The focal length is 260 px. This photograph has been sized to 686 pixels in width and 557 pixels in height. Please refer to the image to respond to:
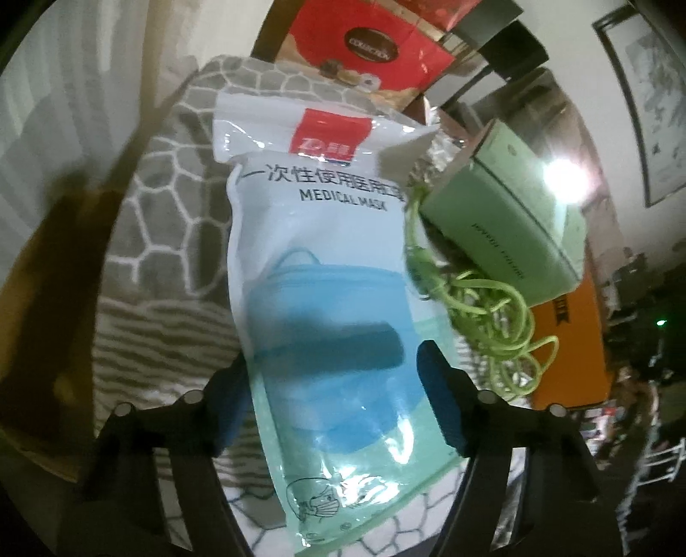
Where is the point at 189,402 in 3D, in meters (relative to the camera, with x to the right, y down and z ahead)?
(-0.049, 0.041, 0.069)

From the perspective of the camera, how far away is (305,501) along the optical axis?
82mm

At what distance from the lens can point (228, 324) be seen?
11.5 cm

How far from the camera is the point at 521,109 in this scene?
28.10 inches

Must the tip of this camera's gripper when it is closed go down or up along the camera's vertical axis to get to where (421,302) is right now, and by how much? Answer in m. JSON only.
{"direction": "up", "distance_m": 0.019}

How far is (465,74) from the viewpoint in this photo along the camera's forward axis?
73.3 cm

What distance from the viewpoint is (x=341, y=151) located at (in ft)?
0.52

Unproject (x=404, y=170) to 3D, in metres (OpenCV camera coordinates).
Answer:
(0.049, -0.081, 0.186)

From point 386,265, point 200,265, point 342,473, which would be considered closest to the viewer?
point 342,473

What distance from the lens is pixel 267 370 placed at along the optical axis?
9.8 centimetres

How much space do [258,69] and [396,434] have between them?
11.18 inches

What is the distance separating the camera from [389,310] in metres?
0.13

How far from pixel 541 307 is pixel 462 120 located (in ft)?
3.00

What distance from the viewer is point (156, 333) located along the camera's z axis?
9.7 cm

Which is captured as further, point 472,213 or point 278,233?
point 472,213

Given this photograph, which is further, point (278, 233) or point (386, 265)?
point (386, 265)

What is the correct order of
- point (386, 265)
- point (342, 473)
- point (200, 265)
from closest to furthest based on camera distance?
point (342, 473) → point (200, 265) → point (386, 265)

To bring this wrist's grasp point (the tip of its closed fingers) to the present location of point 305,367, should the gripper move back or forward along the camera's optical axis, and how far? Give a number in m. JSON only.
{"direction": "back", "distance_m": 0.027}

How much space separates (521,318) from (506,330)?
73 mm

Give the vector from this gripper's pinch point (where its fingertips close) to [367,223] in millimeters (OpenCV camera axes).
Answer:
(15, -63, 10)

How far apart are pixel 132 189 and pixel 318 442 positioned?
157 mm

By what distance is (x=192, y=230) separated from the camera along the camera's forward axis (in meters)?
0.12

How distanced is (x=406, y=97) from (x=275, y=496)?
0.69 metres

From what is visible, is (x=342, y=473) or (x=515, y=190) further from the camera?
(x=515, y=190)

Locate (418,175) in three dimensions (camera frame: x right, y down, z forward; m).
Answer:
(0.070, -0.091, 0.219)

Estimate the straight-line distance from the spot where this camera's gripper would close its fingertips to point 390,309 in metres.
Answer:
0.03

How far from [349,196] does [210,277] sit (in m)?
0.08
